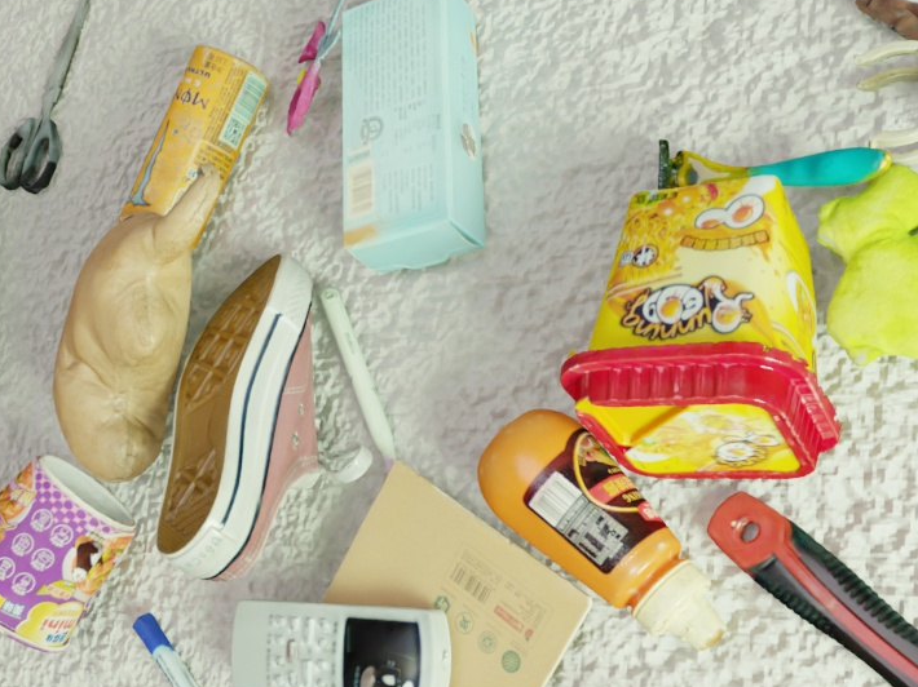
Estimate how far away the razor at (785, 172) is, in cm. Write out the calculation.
Edges: (657, 160), (887, 169)
Physical span parallel to the image plane ≈ 11.9 cm
Span in the image = √((887 - 657)² + (169 - 160)²) = 230 px
Focal length ≈ 1190 px
Distance from the camera = focal length × physical span / span in the image = 1190 × 11.9 / 230 = 61.6 cm
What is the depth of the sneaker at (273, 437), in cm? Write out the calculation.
Edges: (252, 274), (250, 568)
Physical span parallel to the image plane ≈ 18.1 cm
Span in the image = √((252 - 250)² + (568 - 274)²) = 294 px
Distance from the camera = focal length × physical span / span in the image = 1190 × 18.1 / 294 = 73.3 cm
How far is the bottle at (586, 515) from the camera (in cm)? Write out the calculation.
Edges: (498, 431), (713, 646)
Physical span parallel to the image plane ≈ 15.7 cm
Span in the image = √((713 - 498)² + (646 - 431)²) = 304 px
Distance from the camera = focal length × physical span / span in the image = 1190 × 15.7 / 304 = 61.5 cm
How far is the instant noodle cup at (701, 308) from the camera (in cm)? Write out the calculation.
Edges: (705, 181), (703, 478)
Physical span parallel to the image plane ≈ 14.7 cm
Span in the image = √((705 - 703)² + (478 - 181)²) = 297 px
Distance from the camera = focal length × physical span / span in the image = 1190 × 14.7 / 297 = 58.9 cm
